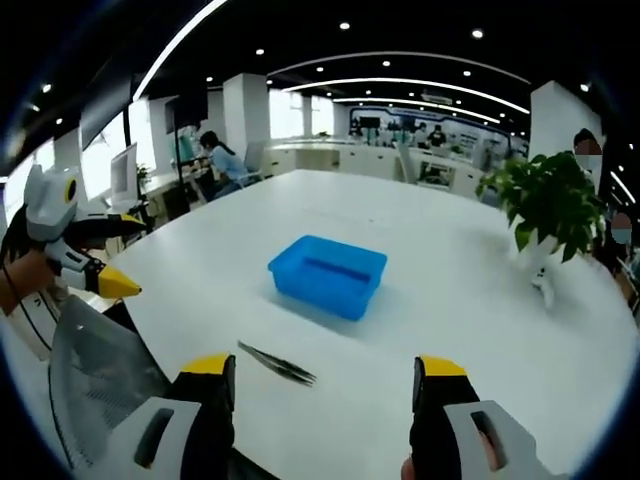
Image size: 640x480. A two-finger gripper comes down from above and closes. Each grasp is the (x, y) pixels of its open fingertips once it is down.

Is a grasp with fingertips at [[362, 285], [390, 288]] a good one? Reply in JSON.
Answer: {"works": true}

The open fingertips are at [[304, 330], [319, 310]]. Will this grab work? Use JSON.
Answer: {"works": false, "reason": "misses"}

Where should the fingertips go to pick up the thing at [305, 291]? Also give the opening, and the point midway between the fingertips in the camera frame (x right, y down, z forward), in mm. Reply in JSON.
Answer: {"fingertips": [[363, 283], [389, 290]], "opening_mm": 43, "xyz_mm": [86, 53, 331]}

